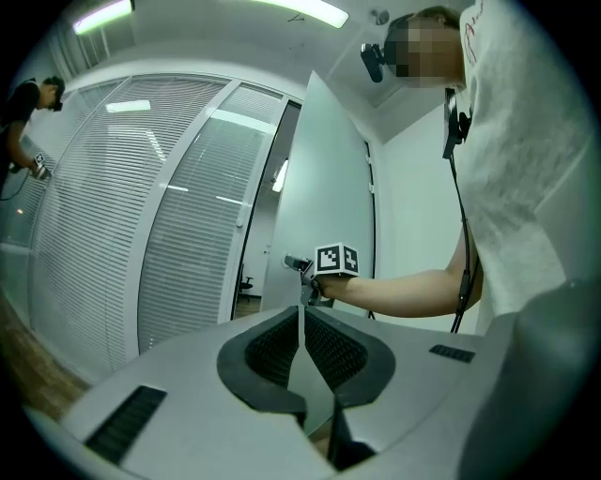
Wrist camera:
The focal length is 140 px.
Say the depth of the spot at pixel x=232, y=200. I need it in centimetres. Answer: 60.1 cm or so.
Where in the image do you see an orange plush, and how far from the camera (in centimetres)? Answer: I don't see the orange plush anywhere in the frame.
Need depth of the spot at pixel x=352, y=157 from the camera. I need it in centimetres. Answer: About 103.7 cm from the camera.
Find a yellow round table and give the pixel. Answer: I don't see any yellow round table in this image.
